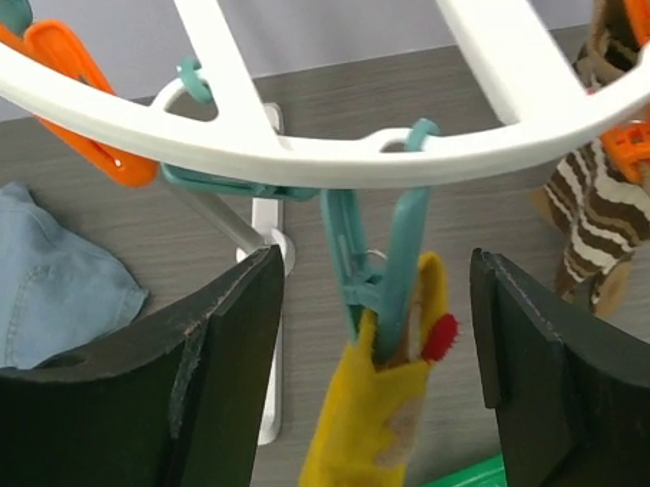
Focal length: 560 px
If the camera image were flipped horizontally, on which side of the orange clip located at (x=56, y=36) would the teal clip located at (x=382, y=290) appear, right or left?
left
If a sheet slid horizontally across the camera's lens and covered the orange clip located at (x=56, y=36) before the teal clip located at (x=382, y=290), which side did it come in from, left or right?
left
